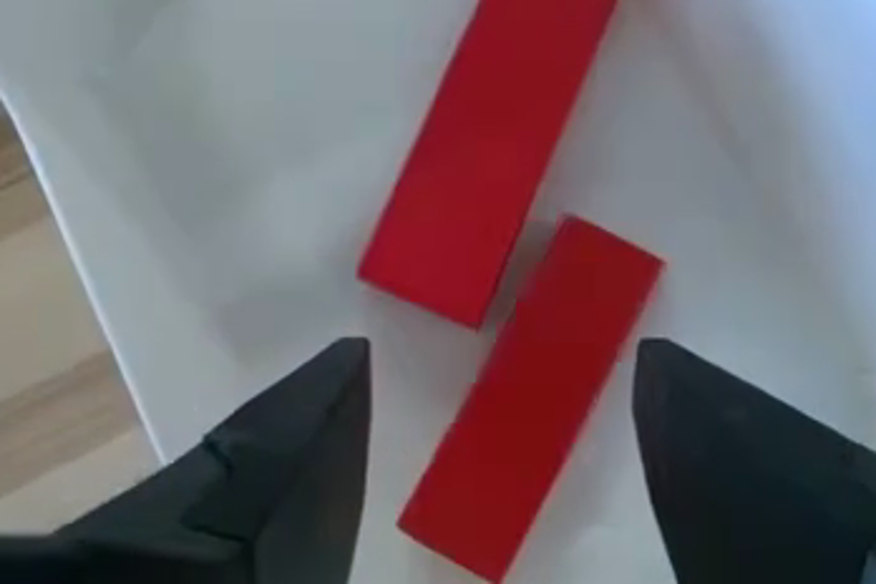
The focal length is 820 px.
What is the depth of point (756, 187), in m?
0.191
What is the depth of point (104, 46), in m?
0.200
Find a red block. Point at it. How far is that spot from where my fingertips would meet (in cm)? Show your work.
Where the fingertips would meet: at (516, 381), depth ≈ 11.0 cm
Red block: at (527, 46), depth ≈ 18.7 cm
Forward = object depth − fingertip depth = 18.7 − 11.0 = 7.7 cm
Right of the fingertips ≈ 1.0 cm
Down from the fingertips ≈ -6.3 cm
Total distance = √(forward² + right² + down²) = √(7.7² + 1.0² + (-6.3)²) = 10.0 cm
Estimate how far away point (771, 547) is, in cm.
7.4
